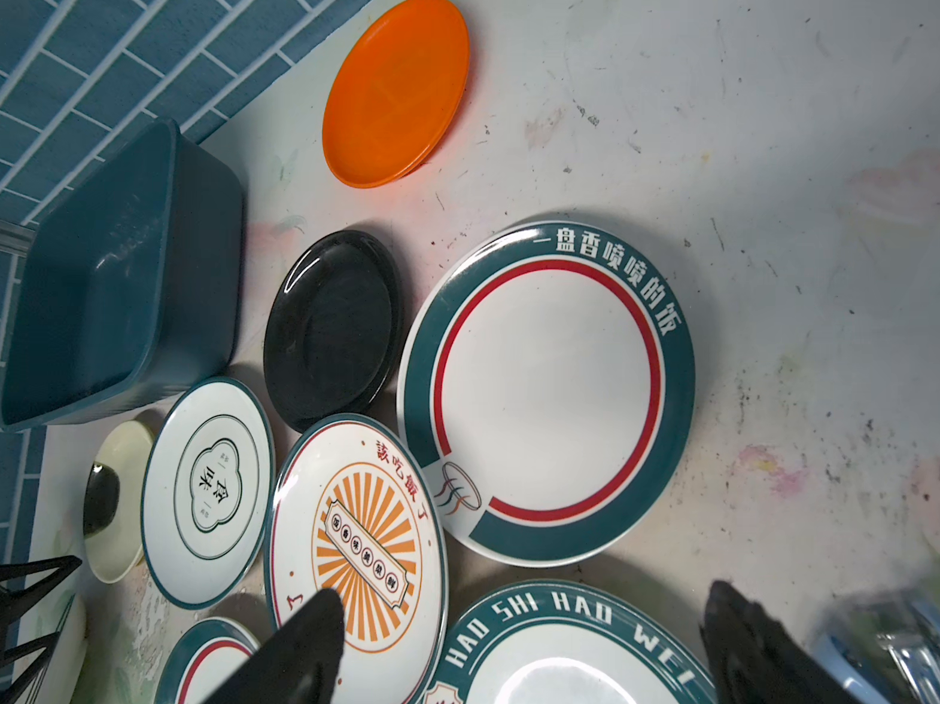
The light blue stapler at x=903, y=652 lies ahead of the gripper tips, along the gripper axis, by 2.4 centimetres.
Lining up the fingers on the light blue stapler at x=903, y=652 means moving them 13.9 centimetres to the right and 6.0 centimetres down.
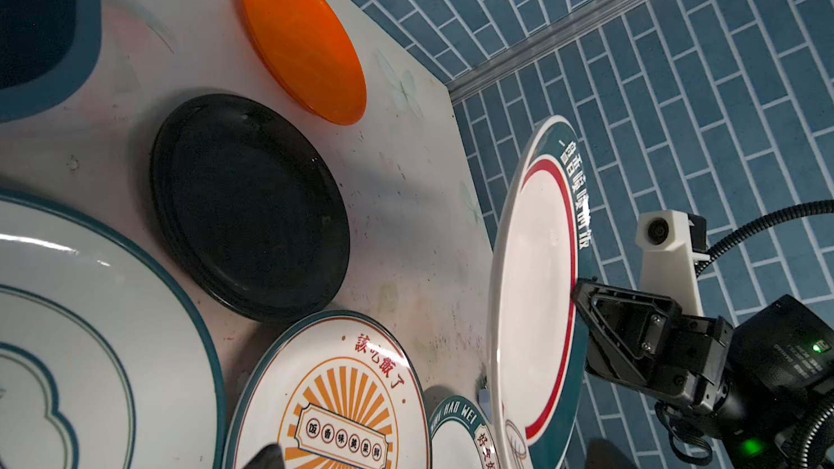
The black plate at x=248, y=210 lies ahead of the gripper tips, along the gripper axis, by 18.0 centimetres.
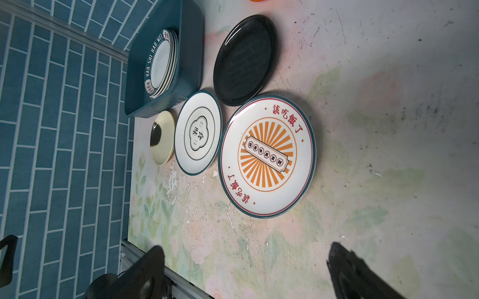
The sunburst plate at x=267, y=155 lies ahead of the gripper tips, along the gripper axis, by 18.3 centimetres.
